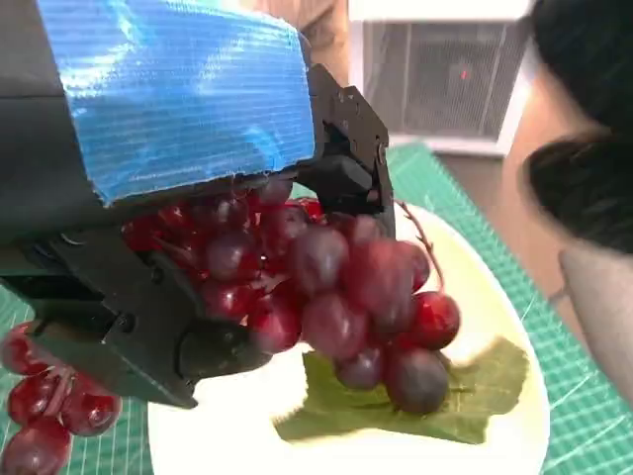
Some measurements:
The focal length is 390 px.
Query: Camera distance of the surface at (379, 453)? I need it in inches. Return JSON.
Result: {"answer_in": 9.4}
Query: What distance is there between the surface at (551, 406) and the surface at (491, 243)? I need it in inches. Return JSON.
Result: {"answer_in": 5.9}
Query: Who's closer to the camera, the surface at (491, 243) or the surface at (409, 451)? Return JSON.
Result: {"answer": "surface at (409, 451)"}
Query: Along the viewing direction, how far away is the surface at (551, 406)? I need it in inches. Return JSON.
Result: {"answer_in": 10.0}
